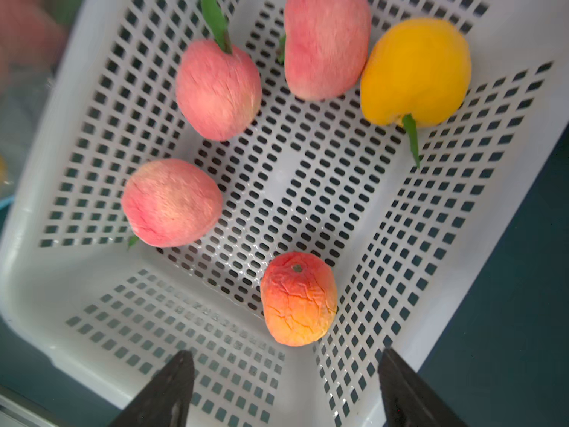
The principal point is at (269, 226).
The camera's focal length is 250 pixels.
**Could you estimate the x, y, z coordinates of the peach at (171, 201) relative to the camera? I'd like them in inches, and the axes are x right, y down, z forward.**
(-3.2, -0.5, 7.5)

